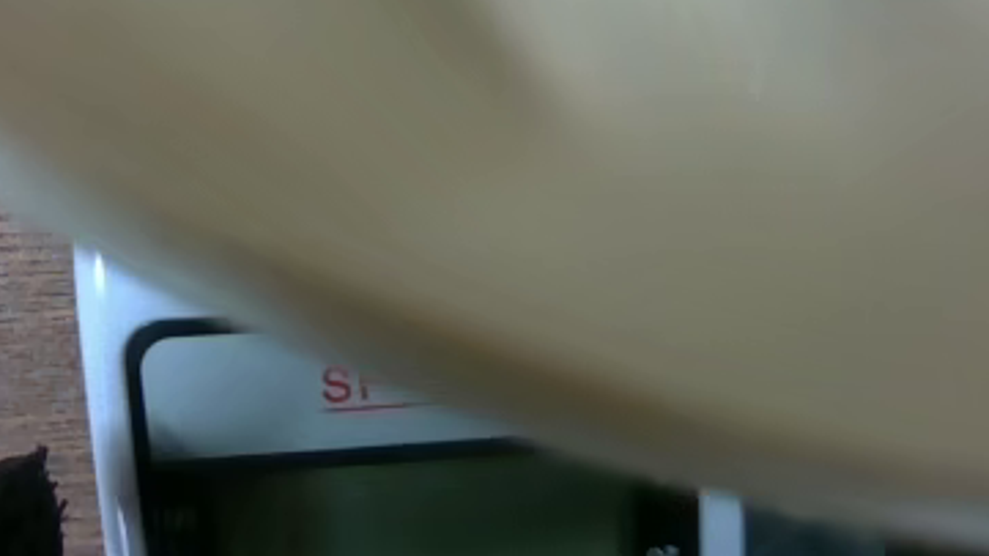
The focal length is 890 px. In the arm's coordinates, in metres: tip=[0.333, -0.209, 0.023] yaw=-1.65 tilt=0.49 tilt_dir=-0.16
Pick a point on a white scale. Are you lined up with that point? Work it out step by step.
White scale: pixel (365, 551)
Where the gripper would land: (481, 480)
Error right in the image ≈ -0.014 m
Error up in the image ≈ -0.009 m
Image right, in the arm's axes = (cos(yaw), sin(yaw)) = (cos(-1.65), sin(-1.65)) = (-0.079, -0.997)
Image up, in the arm's axes = (-sin(yaw), cos(yaw)) = (0.997, -0.079)
Move = error right × image right + error up × image up = -0.014 × (-0.079, -0.997) + (-0.009) × (0.997, -0.079) = (-0.008, 0.015) m
Goal = tip + move = (0.333, -0.209) + (-0.008, 0.015) = (0.325, -0.194) m
Distance to move = √((-0.008)² + 0.015²) = 0.017 m
Lined up (within 0.02 m)? 0.017 < 0.02, so yes
